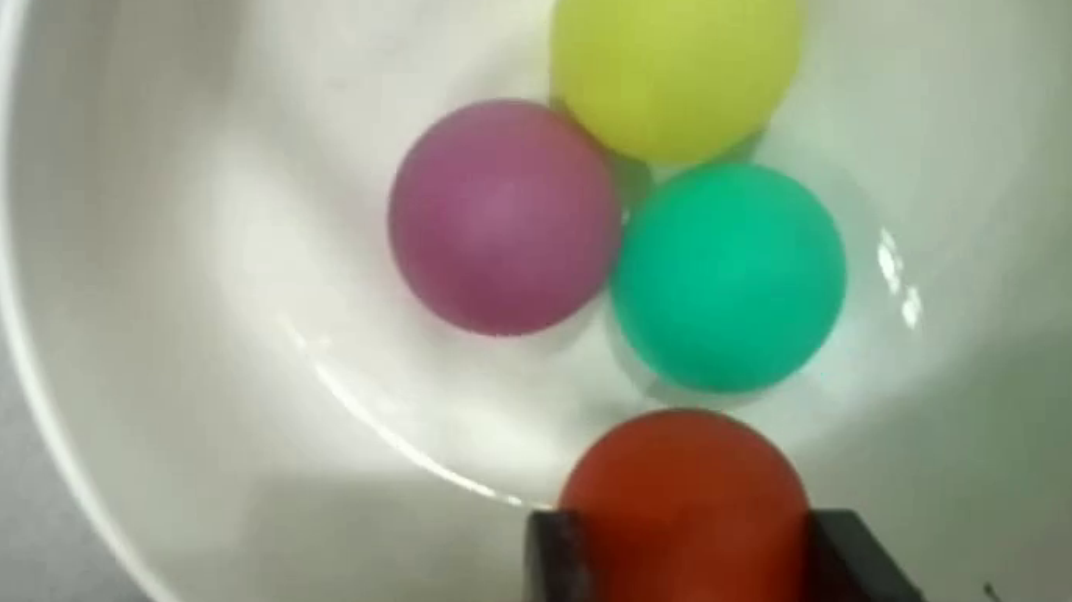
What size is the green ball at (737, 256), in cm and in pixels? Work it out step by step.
Physical size ~ 3.8 cm
Edges: (697, 389), (765, 168)
Size in the image = sqrt((765 - 697)**2 + (389 - 168)**2) = 231 px
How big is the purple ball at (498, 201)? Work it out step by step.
Physical size ~ 3.8 cm
Edges: (471, 107), (536, 330)
Size in the image = sqrt((536 - 471)**2 + (330 - 107)**2) = 232 px
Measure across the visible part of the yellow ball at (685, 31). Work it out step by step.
Physical size ~ 3.8 cm
Edges: (553, 31), (802, 31)
Size in the image = 802 - 553 = 249 px
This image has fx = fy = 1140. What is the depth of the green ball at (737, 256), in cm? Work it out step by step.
Distance from the camera = focal length * physical size / size in the image = 1140 * 3.8 / 231 = 18.8 cm
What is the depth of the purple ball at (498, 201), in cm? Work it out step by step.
Distance from the camera = focal length * physical size / size in the image = 1140 * 3.8 / 232 = 18.7 cm
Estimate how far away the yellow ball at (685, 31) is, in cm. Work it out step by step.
Distance from the camera = focal length * physical size / size in the image = 1140 * 3.8 / 249 = 17.4 cm
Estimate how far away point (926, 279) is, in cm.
21.5
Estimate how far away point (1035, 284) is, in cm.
19.9
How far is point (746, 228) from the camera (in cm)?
18.1
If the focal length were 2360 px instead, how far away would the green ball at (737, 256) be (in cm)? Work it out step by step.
Distance from the camera = focal length * physical size / size in the image = 2360 * 3.8 / 231 = 38.8 cm
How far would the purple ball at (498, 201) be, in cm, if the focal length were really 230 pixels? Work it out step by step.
Distance from the camera = focal length * physical size / size in the image = 230 * 3.8 / 232 = 3.8 cm
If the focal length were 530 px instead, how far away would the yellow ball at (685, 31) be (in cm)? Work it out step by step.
Distance from the camera = focal length * physical size / size in the image = 530 * 3.8 / 249 = 8.1 cm
